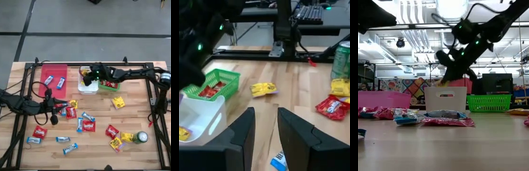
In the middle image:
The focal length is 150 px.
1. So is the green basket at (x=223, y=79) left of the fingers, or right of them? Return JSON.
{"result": "left"}
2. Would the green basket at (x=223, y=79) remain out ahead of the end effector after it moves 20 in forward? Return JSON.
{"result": false}
